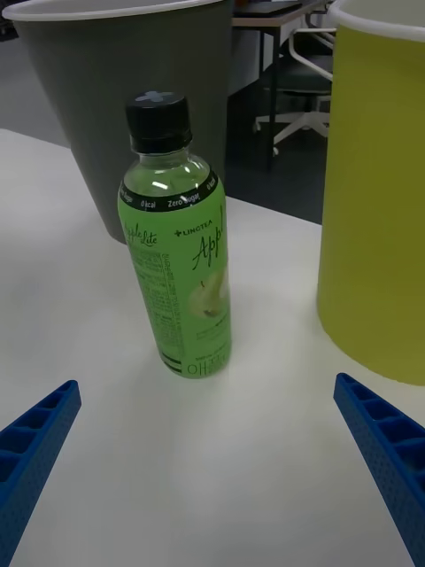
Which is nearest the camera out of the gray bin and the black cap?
The black cap.

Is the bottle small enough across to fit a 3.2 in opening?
Yes.

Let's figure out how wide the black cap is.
1.2 in.

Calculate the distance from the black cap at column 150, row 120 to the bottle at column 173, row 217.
1.8 in.

